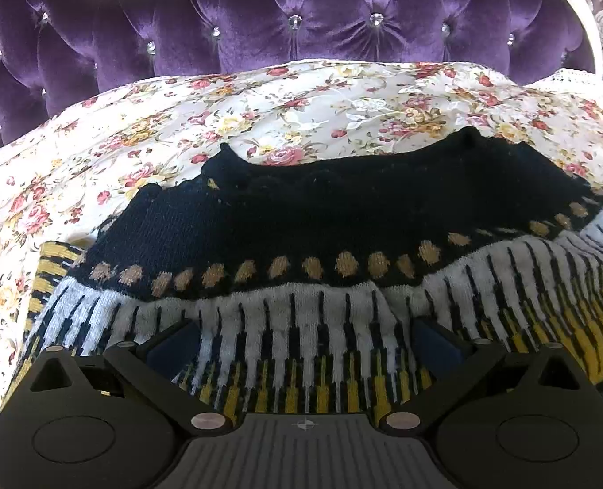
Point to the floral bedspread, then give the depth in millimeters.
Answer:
[229, 121], 257 millimeters

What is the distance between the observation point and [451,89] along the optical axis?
0.282m

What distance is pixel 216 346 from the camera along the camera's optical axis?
0.400ft

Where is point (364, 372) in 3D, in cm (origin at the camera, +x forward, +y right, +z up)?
(11.2, 2.3, -4.7)

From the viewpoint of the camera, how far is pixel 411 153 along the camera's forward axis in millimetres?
211

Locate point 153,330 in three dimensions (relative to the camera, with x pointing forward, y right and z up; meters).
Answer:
(0.126, -0.062, -0.036)

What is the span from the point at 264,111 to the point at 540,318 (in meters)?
0.249

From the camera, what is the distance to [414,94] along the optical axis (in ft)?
0.898

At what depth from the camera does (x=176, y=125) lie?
25.8 centimetres

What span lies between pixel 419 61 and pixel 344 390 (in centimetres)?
37.3

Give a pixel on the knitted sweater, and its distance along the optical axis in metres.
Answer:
[331,236], 0.149 metres

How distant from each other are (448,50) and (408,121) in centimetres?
18.1

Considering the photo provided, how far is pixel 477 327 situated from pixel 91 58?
505 millimetres

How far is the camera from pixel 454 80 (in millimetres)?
294

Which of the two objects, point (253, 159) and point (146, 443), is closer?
point (146, 443)

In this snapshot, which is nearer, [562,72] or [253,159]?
[253,159]

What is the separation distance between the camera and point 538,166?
0.572 feet

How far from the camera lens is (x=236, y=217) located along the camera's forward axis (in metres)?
0.165

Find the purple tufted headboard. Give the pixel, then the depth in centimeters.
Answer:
(308,28), 32.2 centimeters

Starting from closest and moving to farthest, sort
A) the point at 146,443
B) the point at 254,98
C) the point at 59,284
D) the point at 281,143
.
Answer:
the point at 146,443 → the point at 59,284 → the point at 281,143 → the point at 254,98
